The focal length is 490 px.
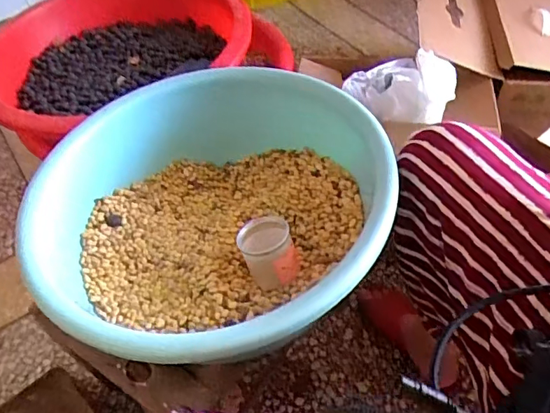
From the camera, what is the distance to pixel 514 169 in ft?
1.506

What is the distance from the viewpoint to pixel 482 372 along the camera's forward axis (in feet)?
1.643

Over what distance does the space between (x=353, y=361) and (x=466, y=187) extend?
0.472m

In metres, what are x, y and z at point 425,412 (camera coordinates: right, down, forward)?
(0.242, 0.332, 0.792)

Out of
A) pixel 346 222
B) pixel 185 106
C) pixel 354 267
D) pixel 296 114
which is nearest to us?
pixel 354 267

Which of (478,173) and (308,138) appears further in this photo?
(308,138)

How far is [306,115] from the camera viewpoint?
0.612m

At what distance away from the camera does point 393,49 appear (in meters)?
1.673

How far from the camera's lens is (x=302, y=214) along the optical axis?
583mm

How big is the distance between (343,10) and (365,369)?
138.1 centimetres

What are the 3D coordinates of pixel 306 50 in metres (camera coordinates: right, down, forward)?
(0.114, -0.559, 1.759)

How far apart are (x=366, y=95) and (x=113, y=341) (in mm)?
714

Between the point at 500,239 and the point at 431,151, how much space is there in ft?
0.359

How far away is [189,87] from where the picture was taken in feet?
2.119

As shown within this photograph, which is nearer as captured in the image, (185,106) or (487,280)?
(487,280)

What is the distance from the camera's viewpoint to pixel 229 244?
562 mm

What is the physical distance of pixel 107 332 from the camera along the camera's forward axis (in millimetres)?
409

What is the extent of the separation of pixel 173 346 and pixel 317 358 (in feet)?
1.681

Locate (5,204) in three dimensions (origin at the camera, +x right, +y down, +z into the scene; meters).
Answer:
(-0.635, -0.004, 1.161)

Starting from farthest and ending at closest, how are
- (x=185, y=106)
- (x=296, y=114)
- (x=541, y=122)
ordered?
(x=541, y=122)
(x=185, y=106)
(x=296, y=114)

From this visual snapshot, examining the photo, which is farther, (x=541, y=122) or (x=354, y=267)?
(x=541, y=122)

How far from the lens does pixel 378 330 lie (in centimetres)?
89.4

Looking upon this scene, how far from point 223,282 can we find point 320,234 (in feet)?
0.396
